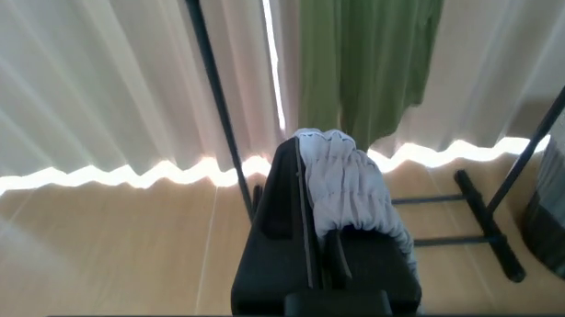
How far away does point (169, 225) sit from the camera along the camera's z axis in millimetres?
1075

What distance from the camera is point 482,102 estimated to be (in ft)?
3.390

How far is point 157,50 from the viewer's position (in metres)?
0.856

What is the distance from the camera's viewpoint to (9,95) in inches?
37.17

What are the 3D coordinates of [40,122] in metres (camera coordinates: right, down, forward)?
(-0.846, -0.125, 1.031)

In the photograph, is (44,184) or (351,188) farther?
(44,184)

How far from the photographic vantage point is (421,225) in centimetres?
100.6

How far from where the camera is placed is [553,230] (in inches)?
32.61

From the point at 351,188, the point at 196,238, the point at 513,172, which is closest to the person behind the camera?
the point at 351,188

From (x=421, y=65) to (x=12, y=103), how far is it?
129.9cm

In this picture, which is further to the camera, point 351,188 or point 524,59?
point 524,59

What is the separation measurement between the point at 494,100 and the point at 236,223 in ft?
3.296

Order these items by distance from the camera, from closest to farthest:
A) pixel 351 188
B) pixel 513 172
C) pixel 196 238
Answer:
pixel 351 188 → pixel 513 172 → pixel 196 238

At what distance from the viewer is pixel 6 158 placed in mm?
1154

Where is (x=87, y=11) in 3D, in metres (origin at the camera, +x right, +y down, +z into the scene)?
(-0.508, -0.384, 0.774)

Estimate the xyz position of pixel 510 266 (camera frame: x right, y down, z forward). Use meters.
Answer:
(0.682, 0.323, 0.874)

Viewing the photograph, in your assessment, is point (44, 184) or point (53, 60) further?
point (44, 184)

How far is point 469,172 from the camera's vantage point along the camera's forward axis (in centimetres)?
114.0

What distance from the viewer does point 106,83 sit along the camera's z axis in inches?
36.27

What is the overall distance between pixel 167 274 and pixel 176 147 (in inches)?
17.72

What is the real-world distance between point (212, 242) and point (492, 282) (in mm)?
884

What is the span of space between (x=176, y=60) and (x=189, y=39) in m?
0.082

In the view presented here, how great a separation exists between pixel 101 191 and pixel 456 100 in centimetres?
139.6
